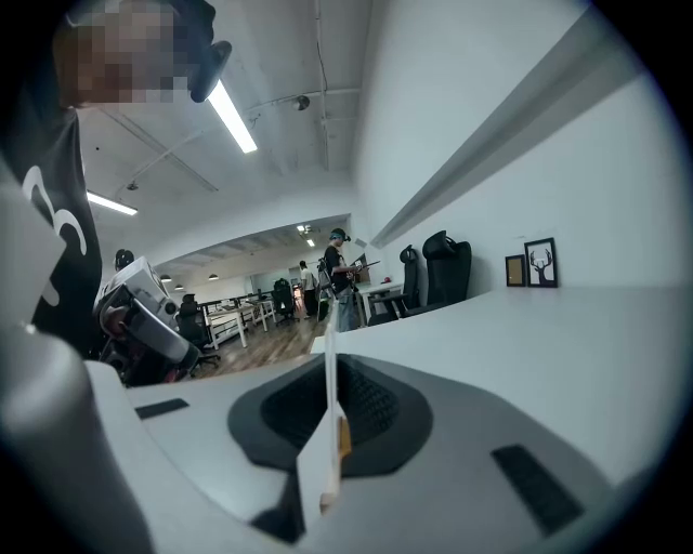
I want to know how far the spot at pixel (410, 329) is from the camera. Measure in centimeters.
Close to 51.2 centimeters.
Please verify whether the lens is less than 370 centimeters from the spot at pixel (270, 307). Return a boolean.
False
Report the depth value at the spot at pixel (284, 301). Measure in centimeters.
Maybe 415.8 centimeters.
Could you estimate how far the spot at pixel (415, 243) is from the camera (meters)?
It's roughly 1.496 meters from the lens.
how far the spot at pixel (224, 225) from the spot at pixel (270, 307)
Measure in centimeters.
Somewhere around 273.7 centimeters.
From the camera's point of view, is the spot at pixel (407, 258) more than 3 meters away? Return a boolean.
False
